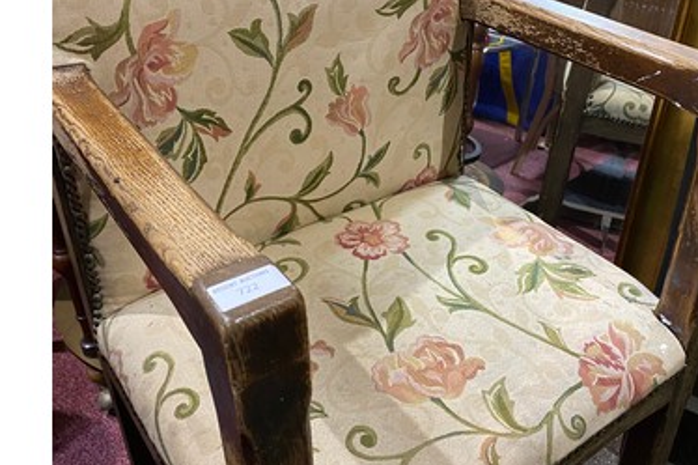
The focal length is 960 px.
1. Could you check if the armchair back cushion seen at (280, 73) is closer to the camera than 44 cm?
No
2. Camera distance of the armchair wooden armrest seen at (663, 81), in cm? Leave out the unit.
99.8
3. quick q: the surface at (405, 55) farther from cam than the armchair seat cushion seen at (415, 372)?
Yes
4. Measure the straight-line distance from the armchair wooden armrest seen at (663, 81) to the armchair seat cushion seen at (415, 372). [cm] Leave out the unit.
39.6
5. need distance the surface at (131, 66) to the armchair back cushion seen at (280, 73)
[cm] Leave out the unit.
16.8
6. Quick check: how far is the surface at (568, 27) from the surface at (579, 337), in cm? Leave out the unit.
34.3
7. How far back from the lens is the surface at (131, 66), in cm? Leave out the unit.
94.4
